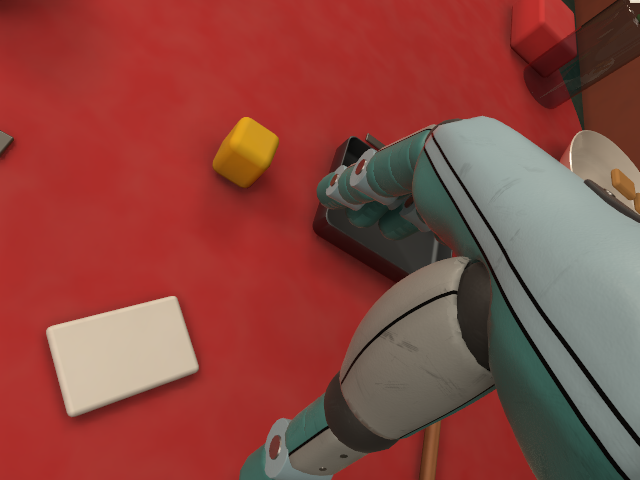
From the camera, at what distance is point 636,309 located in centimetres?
7.0

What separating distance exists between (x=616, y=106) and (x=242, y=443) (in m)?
3.155

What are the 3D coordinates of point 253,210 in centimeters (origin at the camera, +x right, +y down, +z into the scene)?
(-6.0, -2.7, 45.0)

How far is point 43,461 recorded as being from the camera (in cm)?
29.8

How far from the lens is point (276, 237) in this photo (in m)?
0.454

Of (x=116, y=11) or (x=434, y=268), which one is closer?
(x=434, y=268)

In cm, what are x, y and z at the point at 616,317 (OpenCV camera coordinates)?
(4.2, 1.1, 7.1)

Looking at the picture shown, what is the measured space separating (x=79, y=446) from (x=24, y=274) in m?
0.117

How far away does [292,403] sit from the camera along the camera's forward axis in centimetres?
40.3

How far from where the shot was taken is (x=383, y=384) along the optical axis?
107mm

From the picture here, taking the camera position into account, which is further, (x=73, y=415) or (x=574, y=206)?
(x=73, y=415)

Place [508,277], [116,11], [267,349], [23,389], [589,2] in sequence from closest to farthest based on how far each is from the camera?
[508,277] < [23,389] < [267,349] < [116,11] < [589,2]

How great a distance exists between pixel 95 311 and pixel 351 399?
281mm

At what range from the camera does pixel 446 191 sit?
0.117 metres

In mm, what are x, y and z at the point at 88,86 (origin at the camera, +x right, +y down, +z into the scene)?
(-188, -125, 404)

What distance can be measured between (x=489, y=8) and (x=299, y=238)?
2.264 ft

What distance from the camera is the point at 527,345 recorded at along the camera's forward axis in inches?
3.10

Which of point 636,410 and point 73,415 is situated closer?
point 636,410

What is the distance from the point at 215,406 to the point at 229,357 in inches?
1.49

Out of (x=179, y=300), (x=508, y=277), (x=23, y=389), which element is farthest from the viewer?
(x=179, y=300)

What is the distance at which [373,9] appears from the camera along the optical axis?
68.6 cm

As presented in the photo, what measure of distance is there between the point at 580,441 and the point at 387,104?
23.28 inches

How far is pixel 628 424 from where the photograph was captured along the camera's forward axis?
0.212 ft
